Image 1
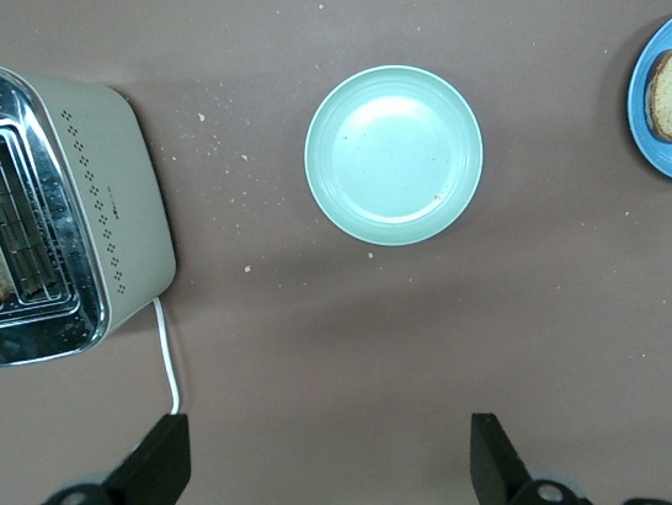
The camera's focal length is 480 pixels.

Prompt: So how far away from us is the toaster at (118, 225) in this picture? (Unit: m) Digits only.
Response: 0.459

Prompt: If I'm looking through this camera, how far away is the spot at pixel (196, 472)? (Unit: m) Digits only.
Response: 0.669

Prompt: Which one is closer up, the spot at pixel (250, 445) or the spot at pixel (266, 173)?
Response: spot at pixel (266, 173)

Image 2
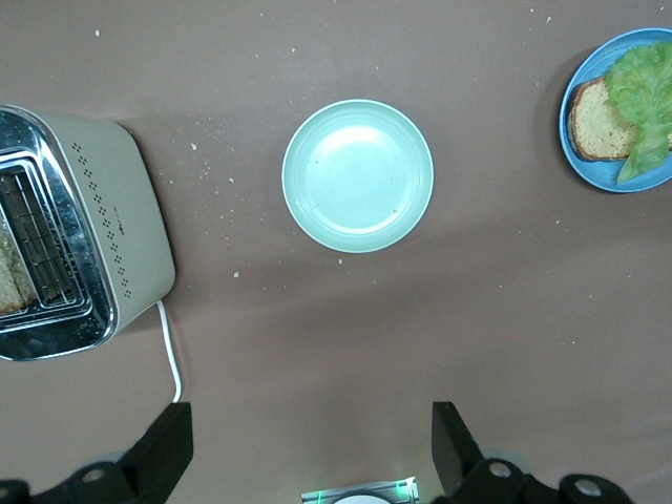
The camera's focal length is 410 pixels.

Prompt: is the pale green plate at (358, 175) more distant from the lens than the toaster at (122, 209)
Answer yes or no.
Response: Yes.

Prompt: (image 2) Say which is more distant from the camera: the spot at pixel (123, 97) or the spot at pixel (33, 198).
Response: spot at pixel (123, 97)

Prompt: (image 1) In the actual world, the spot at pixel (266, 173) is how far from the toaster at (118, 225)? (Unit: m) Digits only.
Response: 0.174

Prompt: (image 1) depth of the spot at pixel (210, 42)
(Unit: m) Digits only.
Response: 0.529

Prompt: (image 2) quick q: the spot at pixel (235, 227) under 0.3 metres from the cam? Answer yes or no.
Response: No.

